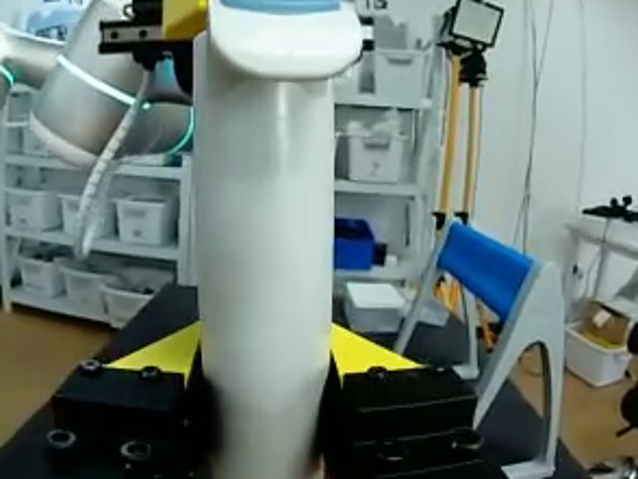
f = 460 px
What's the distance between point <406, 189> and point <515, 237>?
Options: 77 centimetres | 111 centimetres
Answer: 111 centimetres
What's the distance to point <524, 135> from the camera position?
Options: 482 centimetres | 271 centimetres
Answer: 271 centimetres
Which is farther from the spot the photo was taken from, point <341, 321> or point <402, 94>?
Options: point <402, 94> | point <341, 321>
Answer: point <402, 94>
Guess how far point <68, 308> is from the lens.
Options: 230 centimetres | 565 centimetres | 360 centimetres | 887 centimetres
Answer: 230 centimetres
